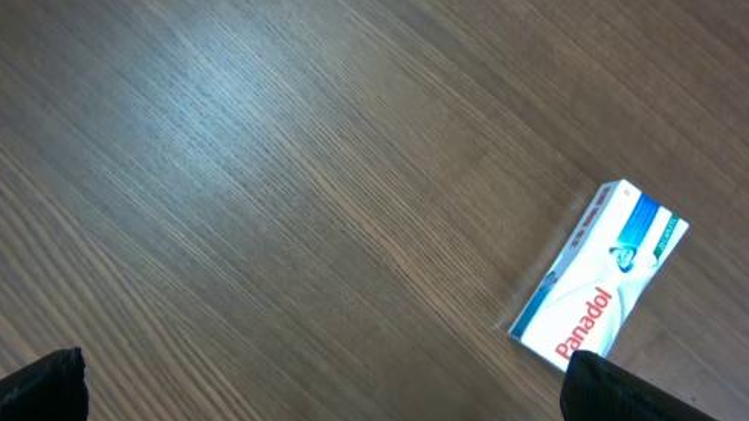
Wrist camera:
fingers to the white Panadol box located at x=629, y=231 forward along the approach axis: 7.5 in
sideways move to the white Panadol box: right 7.3 in
